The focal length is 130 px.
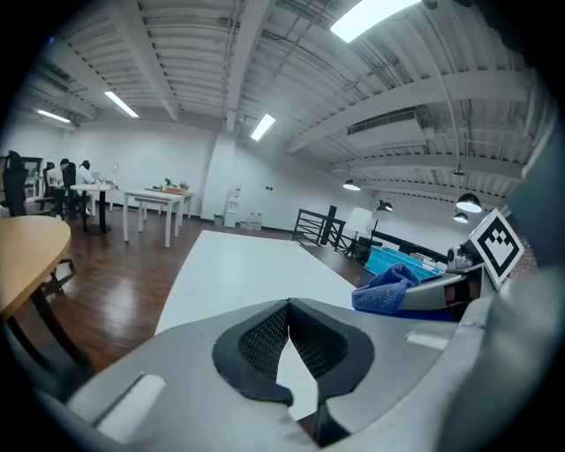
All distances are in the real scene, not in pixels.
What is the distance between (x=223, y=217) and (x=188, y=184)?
1350mm

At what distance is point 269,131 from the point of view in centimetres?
324.0

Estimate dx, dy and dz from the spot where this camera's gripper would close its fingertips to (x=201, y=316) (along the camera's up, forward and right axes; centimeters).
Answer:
(-12.4, 10.1, -17.6)

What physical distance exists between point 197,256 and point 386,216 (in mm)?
1009

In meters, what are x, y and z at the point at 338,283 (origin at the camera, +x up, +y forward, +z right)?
(-0.222, 0.483, 0.208)

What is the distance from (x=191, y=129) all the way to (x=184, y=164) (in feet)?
3.314

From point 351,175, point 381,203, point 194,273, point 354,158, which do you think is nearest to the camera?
point 194,273

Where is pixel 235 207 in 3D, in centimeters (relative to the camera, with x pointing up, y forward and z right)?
(56.5, 345.5, -136.8)

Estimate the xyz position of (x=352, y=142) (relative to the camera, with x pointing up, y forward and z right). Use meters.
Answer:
(1.867, 2.436, 1.460)

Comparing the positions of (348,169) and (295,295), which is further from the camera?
(348,169)

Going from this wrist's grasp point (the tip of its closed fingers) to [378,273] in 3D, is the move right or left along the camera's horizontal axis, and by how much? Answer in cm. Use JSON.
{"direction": "right", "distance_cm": 51.6}

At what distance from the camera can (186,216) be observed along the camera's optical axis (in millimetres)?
3249

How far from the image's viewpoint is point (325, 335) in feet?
0.209

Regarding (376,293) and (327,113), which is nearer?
(376,293)

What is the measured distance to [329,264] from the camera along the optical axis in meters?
0.679

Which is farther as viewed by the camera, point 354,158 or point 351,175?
point 351,175

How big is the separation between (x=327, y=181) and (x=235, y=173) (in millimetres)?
3218

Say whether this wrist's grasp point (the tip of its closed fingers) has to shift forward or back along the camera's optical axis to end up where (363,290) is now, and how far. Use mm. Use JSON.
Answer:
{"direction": "forward", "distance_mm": 52}

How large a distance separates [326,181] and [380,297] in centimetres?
509.4

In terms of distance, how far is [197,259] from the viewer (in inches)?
15.81

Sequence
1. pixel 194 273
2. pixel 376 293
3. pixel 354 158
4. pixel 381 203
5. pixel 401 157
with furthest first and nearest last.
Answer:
pixel 354 158, pixel 401 157, pixel 381 203, pixel 194 273, pixel 376 293

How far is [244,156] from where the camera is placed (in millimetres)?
3490

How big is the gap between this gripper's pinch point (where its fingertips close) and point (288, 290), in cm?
30.3

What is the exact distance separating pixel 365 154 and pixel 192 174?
16.140ft

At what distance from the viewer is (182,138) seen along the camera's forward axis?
8.626 ft

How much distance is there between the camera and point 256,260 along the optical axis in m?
0.520

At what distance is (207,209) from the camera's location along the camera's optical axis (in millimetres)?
3329
